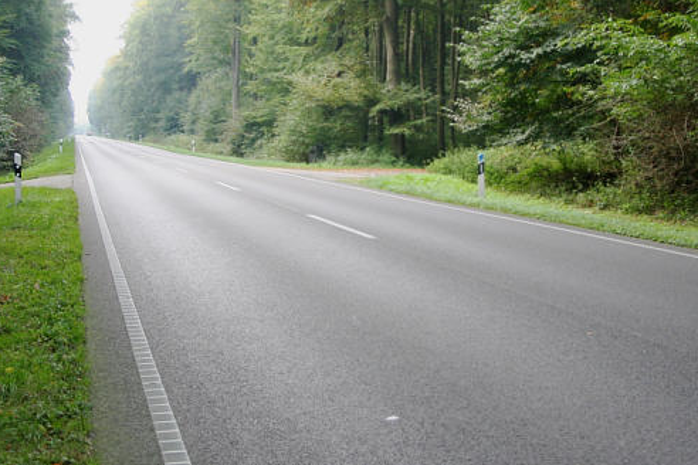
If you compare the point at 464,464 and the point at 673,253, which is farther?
the point at 673,253

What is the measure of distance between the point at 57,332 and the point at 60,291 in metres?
1.30

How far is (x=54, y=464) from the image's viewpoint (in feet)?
11.0

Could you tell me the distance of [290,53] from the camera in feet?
118

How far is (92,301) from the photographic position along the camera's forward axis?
6486 mm

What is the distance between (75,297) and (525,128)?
13651 mm

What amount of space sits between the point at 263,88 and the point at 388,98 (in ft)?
46.1

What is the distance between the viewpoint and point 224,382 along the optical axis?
14.9 feet

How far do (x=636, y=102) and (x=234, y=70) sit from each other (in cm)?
3583

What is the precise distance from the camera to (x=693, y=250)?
9.03 m

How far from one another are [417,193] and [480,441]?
13247 millimetres

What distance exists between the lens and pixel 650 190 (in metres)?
13.3

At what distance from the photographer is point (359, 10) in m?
30.3

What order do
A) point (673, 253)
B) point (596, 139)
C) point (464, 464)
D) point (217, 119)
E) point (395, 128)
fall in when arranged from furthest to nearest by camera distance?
point (217, 119)
point (395, 128)
point (596, 139)
point (673, 253)
point (464, 464)

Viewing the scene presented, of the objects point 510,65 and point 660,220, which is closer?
point 660,220

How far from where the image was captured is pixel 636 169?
1354 cm

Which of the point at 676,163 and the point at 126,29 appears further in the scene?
the point at 126,29

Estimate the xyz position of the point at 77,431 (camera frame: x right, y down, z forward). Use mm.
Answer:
(-1525, 1105, 3708)

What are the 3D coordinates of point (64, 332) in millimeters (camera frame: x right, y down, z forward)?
(-2299, 790, 5268)

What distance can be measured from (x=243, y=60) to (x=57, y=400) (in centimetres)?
4491

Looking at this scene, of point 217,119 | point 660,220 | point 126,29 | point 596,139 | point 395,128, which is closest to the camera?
point 660,220

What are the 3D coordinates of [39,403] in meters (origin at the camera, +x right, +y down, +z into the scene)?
(-1.87, 1.02, 3.97)

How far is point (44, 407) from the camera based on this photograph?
3921 mm
